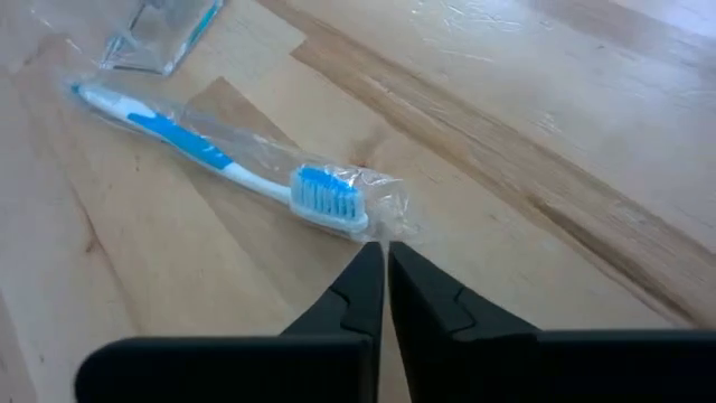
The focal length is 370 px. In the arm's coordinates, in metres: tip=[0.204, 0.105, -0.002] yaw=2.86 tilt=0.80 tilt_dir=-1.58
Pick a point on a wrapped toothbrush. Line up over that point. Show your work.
Wrapped toothbrush: at (224, 168)
Going straight down, the gripper lands at: (399, 271)
Offset right in the picture ≈ -0.070 m
Offset up in the picture ≈ 0.045 m
Picture right, in the arm's axes = (cos(yaw), sin(yaw)) = (cos(2.86), sin(2.86)) = (-0.961, 0.278)
Picture up, in the arm's axes = (-sin(yaw), cos(yaw)) = (-0.278, -0.961)
Move = offset right * picture right + offset up * picture up = -0.070 * (-0.961, 0.278) + 0.045 * (-0.278, -0.961) = (0.055, -0.063) m
New position = tip + move = (0.204, 0.105) + (0.055, -0.063) = (0.259, 0.042) m
Length of the move = sqrt(0.055^2 + (-0.063)^2) = 0.084 m
Lined up already (within 0.02 m)? 0.084 >= 0.02, so no
